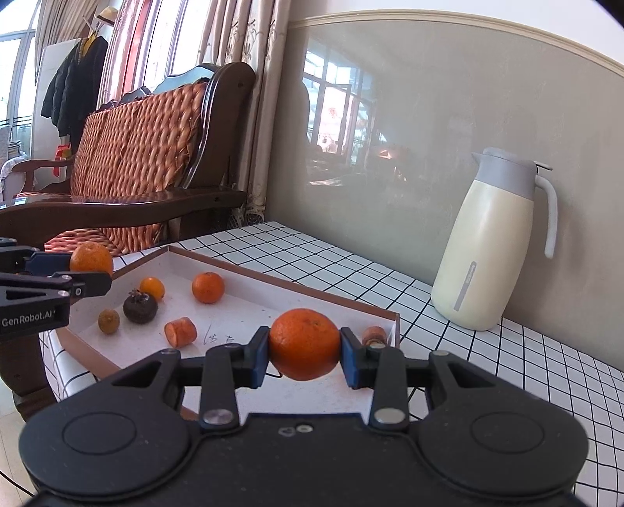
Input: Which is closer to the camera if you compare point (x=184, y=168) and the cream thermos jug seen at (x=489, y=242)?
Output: cream thermos jug seen at (x=489, y=242)
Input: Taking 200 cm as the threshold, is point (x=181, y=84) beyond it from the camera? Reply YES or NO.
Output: NO
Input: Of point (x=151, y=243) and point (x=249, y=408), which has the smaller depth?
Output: point (x=249, y=408)
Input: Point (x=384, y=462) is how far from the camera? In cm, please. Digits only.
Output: 4.4
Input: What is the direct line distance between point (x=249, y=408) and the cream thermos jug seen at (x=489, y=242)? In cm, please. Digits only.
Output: 37.1
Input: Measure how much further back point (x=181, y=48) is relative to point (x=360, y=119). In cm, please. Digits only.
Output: 51.0
